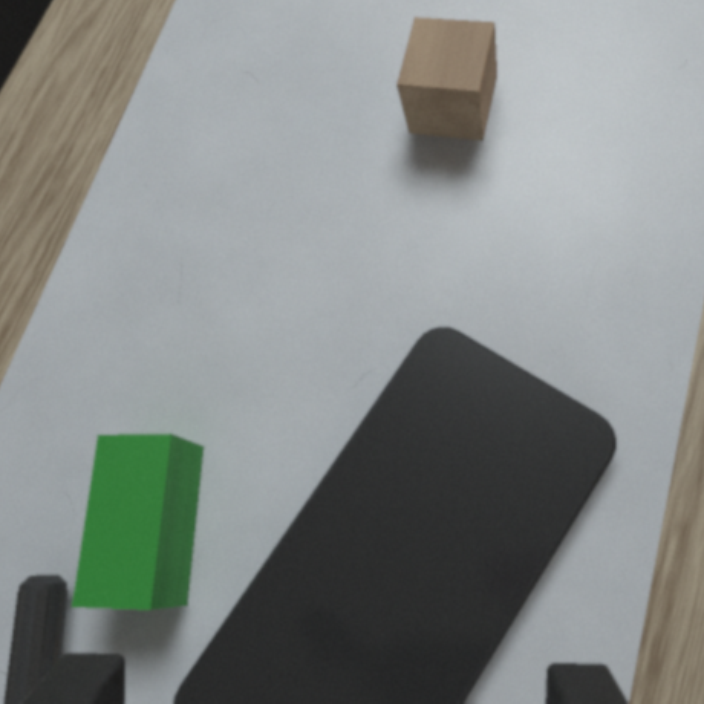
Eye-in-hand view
Which direction and how far sideways to align the fingertips with the block at (140,522) (metres)? Roughly is fine.
left: 0.07 metres
Is the cube at (449,77) less than 0.13 metres from where the fingers end? Reply YES or NO.
NO
What tool-frame translation puts the tip on the phone (metres)? Roughly is fine.
right: 0.02 metres, up: 0.00 metres, forward: 0.08 metres
Pixel (634,17) is the target. How far do I shift sideways and vertically to align (metres)? Roughly is fine.
right: 0.11 metres, up: 0.19 metres
my fingertips and pixel (354,426): how far apart (metres)? Roughly is fine.
0.11 metres
Still short of the block at (140,522) after the jaws advance 0.042 metres straight ahead? Reply YES or NO.
YES
